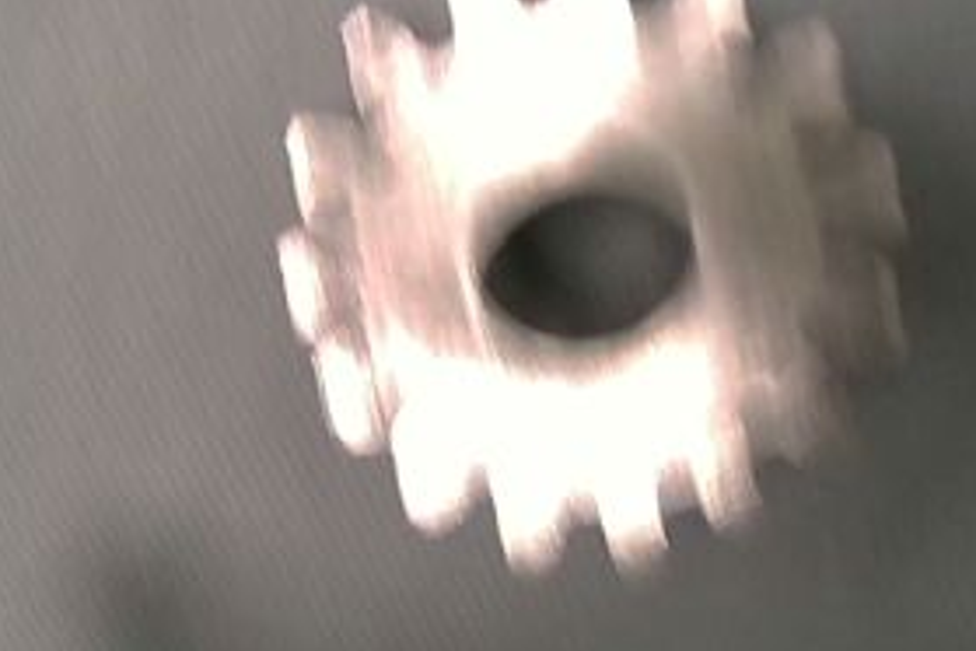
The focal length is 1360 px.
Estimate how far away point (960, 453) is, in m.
0.117
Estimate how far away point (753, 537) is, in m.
0.121
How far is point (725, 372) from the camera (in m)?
0.102
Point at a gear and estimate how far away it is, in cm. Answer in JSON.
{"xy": [564, 99], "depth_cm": 10.0}
